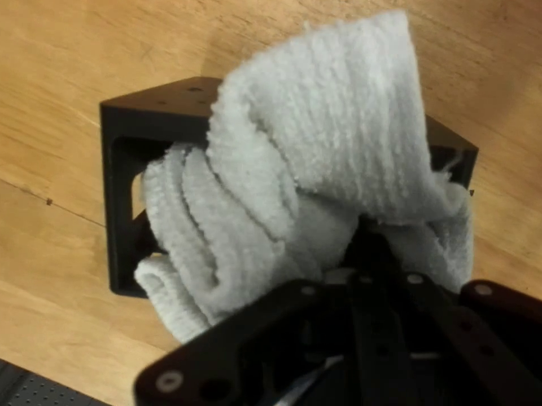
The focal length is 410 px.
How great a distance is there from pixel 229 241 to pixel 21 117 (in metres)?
0.24

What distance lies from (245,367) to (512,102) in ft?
0.84

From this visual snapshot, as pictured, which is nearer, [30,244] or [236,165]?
[236,165]

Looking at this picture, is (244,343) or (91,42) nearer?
(244,343)

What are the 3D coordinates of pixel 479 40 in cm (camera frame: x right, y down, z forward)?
(13.1, -10.2, 25.5)

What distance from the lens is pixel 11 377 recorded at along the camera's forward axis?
812mm

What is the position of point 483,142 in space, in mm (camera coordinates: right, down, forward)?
(142, -40, 271)

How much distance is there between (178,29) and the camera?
0.27 meters

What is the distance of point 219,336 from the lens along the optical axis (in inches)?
3.93

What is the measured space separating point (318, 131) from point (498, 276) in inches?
9.41

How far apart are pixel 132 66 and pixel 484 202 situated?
10.07 inches

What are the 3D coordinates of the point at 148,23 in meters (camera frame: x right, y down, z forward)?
(-0.078, -0.116, 0.271)

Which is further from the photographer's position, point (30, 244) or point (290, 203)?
point (30, 244)

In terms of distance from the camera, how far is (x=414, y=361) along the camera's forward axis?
93mm

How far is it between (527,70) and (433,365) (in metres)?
0.24

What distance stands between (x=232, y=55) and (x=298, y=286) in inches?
7.74

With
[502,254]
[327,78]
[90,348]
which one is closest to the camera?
[327,78]

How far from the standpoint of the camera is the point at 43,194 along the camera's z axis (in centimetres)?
31.0

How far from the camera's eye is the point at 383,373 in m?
0.08

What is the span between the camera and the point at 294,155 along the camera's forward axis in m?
0.13

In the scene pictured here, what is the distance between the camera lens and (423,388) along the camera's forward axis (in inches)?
3.25

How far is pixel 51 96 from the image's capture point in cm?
29.0

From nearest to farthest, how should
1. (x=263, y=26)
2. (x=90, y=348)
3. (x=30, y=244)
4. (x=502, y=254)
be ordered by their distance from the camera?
(x=263, y=26) → (x=502, y=254) → (x=30, y=244) → (x=90, y=348)
